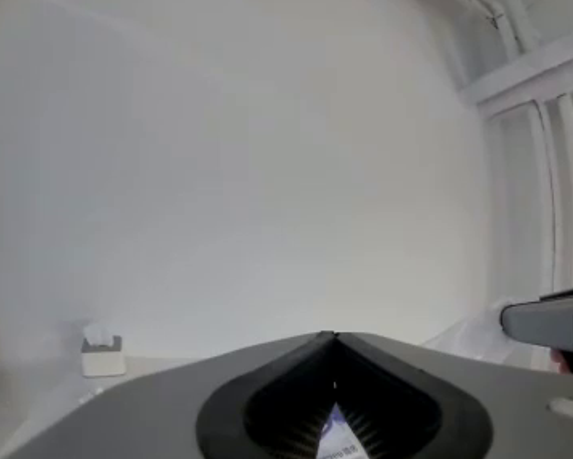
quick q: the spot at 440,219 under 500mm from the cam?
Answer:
No
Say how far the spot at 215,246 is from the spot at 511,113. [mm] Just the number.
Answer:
1890
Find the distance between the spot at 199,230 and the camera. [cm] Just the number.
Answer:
72.2
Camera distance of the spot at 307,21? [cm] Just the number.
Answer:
84.3
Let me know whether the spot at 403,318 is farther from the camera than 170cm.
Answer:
No
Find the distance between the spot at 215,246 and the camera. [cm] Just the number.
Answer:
73.1
